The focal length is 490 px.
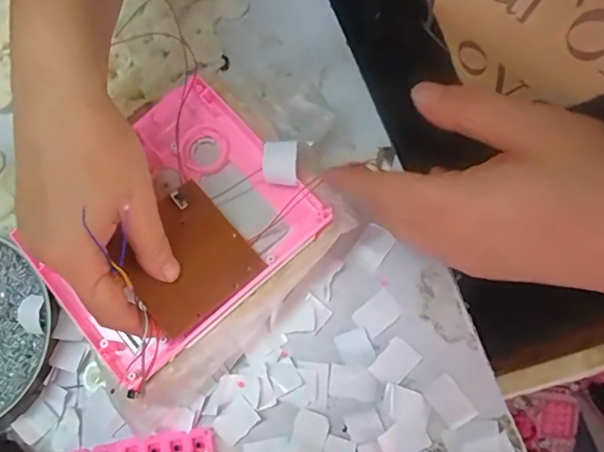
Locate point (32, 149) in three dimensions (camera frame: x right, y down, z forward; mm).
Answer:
(-124, -36, 216)

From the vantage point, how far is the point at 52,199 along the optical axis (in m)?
0.217

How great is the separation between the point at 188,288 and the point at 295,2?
23.9 centimetres

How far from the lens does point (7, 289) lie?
32.1 cm

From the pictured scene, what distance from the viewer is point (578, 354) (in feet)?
1.890

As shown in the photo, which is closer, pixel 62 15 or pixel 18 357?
pixel 62 15

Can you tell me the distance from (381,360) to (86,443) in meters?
0.202

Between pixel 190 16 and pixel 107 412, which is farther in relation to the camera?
pixel 190 16

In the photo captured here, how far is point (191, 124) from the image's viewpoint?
32.9 cm

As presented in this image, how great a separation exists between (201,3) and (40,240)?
25.0 centimetres

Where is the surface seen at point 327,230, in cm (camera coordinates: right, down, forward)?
(1.3, 0.4, 30.4)

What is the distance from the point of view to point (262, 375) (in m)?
0.311

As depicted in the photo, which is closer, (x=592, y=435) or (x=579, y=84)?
(x=579, y=84)

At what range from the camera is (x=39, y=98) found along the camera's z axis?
8.53 inches

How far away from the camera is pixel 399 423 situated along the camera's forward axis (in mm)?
305

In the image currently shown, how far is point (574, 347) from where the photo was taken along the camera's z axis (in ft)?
1.854

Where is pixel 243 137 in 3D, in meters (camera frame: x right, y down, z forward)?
(-0.040, -0.057, 0.328)

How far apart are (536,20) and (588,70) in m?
0.030

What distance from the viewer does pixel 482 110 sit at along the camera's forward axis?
0.233 m

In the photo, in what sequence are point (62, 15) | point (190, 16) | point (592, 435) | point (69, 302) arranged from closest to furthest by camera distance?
point (62, 15), point (69, 302), point (190, 16), point (592, 435)

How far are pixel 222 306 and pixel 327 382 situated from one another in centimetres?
8.6

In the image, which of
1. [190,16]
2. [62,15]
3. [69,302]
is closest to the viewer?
[62,15]

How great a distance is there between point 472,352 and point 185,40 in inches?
11.76
